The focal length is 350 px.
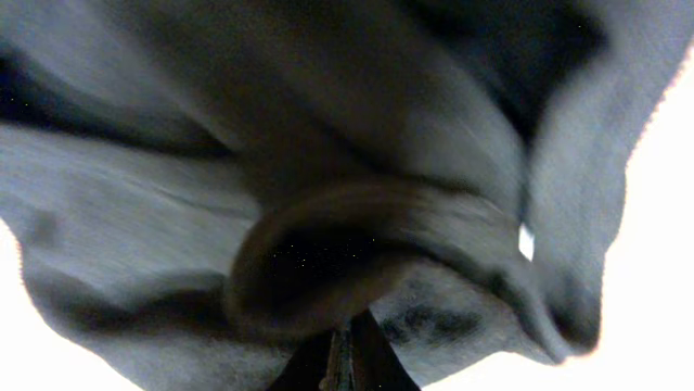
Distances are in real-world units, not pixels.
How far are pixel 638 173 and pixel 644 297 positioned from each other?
3.24 inches

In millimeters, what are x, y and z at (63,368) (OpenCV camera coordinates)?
(-165, 103, 205)

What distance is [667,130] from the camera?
140mm

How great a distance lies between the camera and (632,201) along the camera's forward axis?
0.157 meters

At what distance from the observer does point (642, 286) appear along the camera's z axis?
183 mm

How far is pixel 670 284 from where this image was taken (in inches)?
7.22

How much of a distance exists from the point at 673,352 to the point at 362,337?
24.8 cm

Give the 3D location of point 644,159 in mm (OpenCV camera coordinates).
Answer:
(126, -15, 146)

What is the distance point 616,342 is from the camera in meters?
0.205

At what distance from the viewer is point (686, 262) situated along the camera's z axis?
17.6 cm

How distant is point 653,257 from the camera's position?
0.572ft

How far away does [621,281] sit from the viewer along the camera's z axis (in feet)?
0.595

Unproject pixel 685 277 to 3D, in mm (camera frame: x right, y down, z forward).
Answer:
(177, 43, 181)

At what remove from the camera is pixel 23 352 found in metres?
0.198
